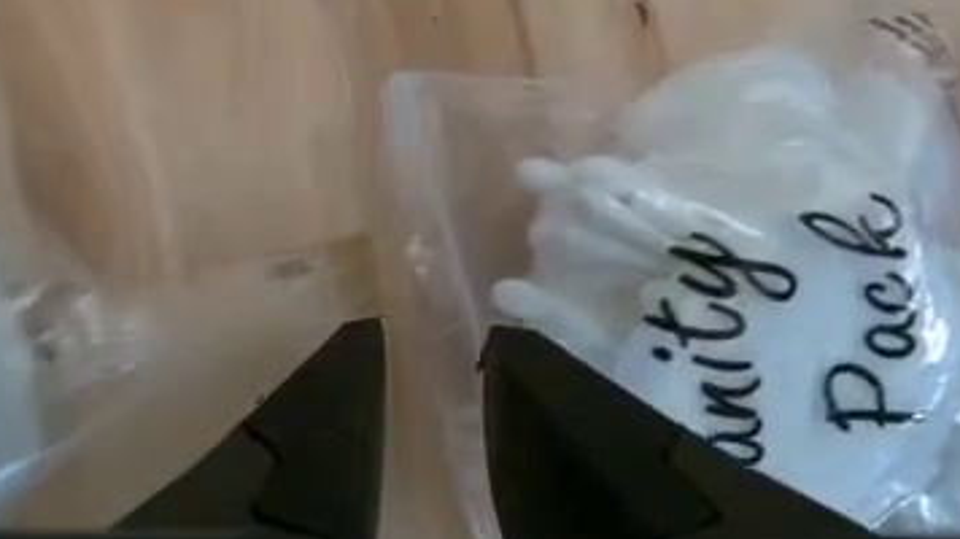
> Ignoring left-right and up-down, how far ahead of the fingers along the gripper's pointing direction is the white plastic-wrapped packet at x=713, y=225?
1.1 centimeters.
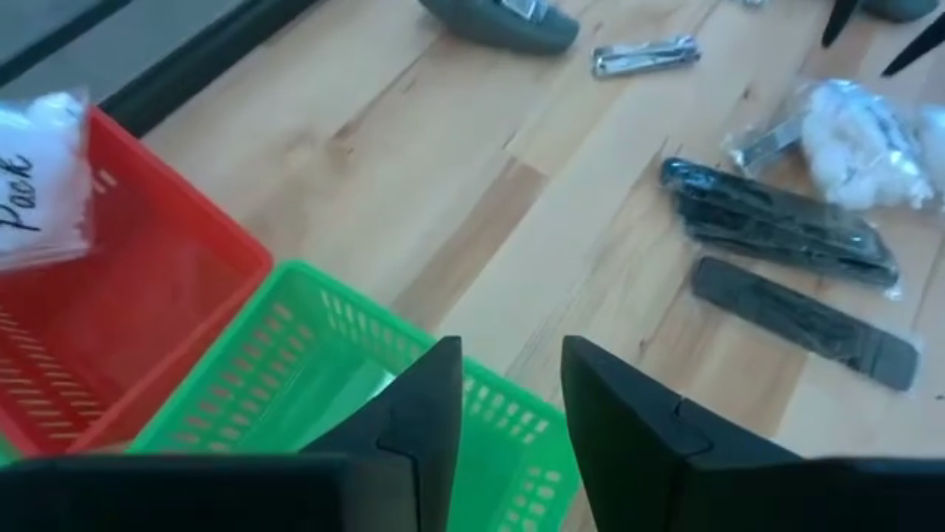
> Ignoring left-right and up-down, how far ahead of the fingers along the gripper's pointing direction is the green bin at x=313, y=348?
12.2 centimeters.
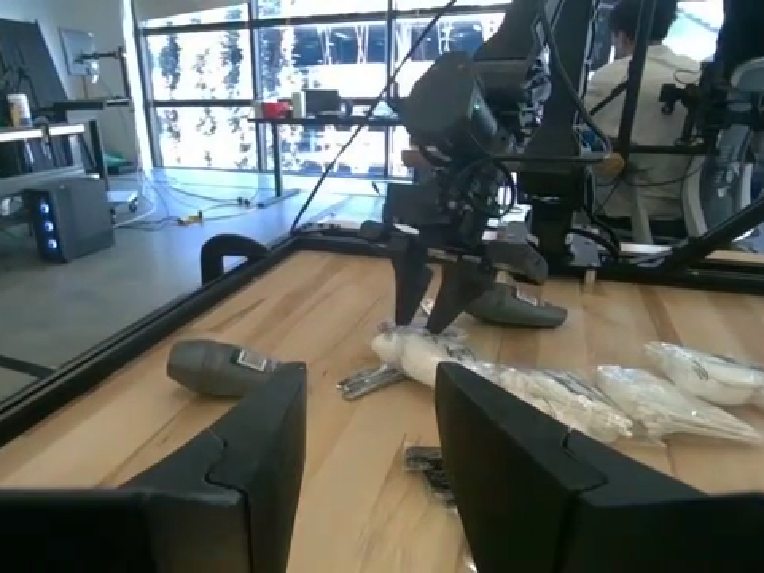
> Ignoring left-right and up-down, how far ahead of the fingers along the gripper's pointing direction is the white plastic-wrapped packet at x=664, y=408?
22.1 centimeters.
